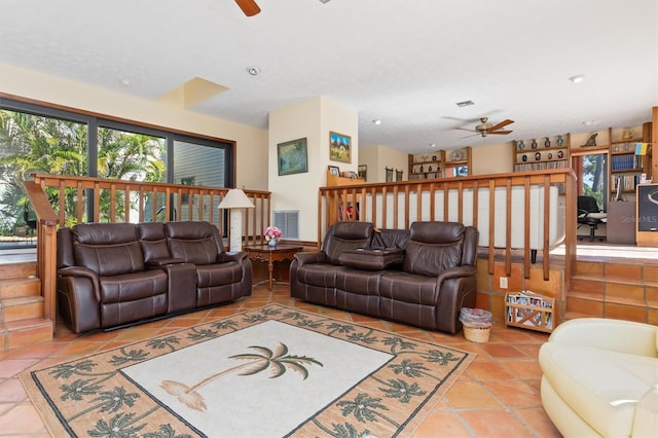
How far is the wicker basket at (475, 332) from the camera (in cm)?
273.6
